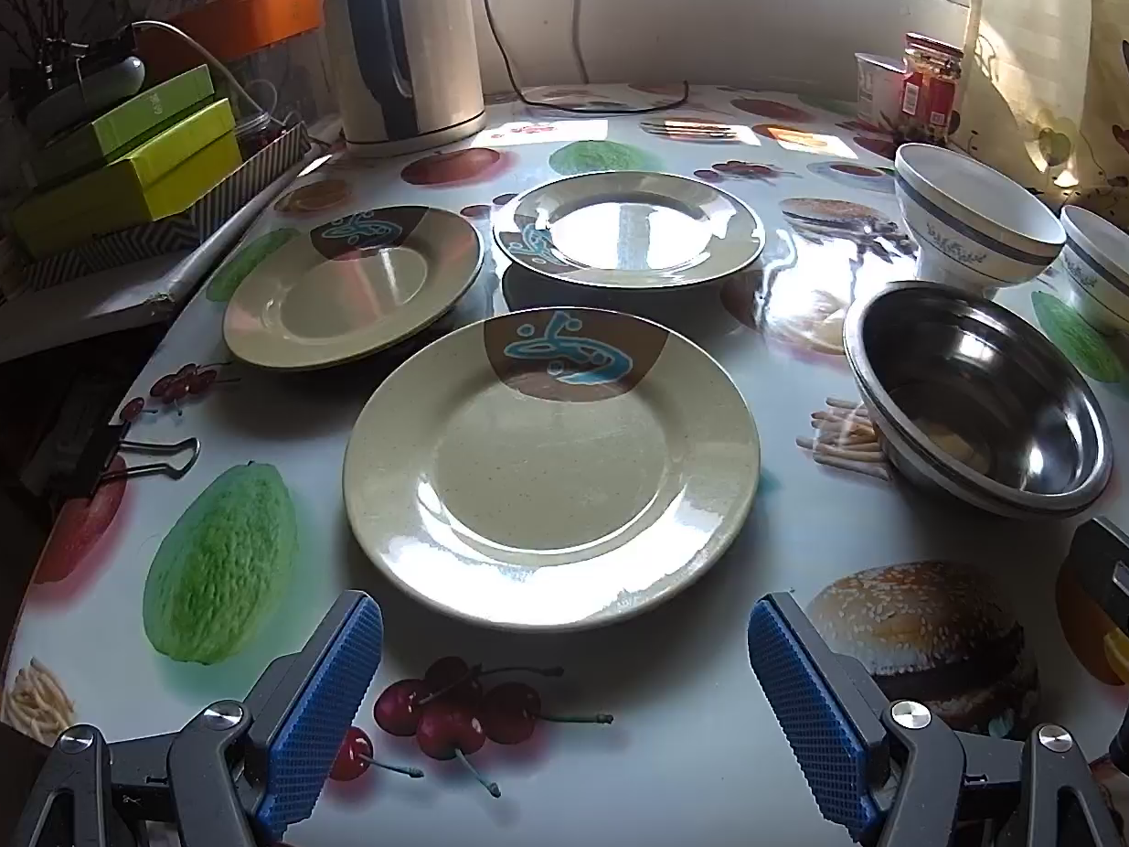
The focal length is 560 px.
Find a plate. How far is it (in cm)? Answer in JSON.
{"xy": [551, 466], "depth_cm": 20.2}
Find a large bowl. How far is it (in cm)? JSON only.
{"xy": [977, 409], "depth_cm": 20.3}
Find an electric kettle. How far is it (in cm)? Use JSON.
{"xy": [414, 87], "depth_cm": 41.2}
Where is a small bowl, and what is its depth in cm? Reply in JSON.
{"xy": [983, 231], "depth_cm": 20.0}
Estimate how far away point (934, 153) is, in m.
0.254
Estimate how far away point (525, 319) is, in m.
0.245
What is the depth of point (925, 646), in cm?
14.5
